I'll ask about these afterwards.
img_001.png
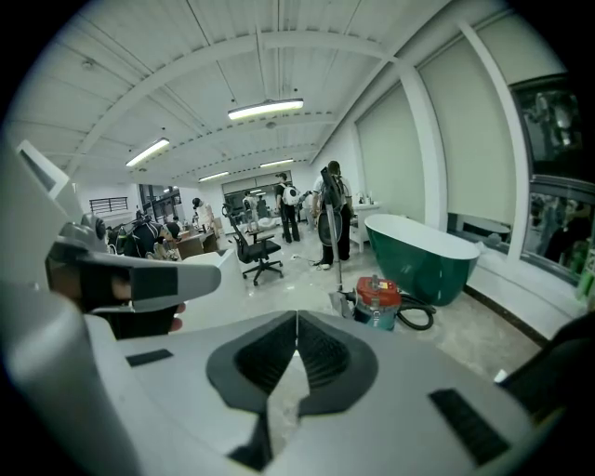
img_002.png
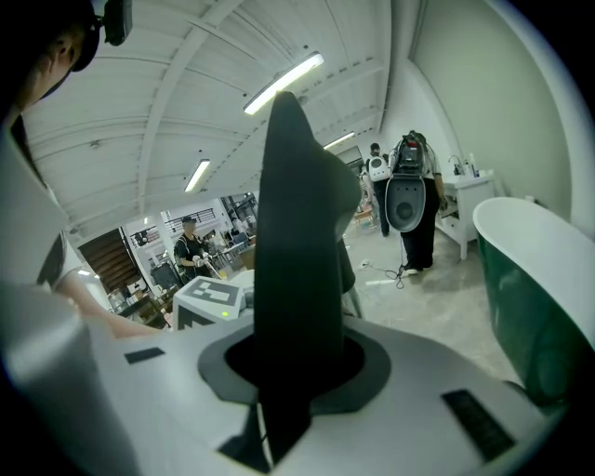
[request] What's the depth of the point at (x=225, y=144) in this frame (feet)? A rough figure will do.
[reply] Approx. 8 ft.
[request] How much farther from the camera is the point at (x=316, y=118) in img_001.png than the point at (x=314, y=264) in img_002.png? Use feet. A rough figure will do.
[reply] 8 ft.
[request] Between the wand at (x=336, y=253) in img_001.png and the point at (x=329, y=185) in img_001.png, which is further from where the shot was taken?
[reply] The wand at (x=336, y=253) in img_001.png.
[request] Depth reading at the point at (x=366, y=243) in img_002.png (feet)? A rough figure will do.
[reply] Approx. 8 ft.
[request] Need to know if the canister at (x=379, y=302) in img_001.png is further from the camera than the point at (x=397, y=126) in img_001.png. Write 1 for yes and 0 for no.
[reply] 0
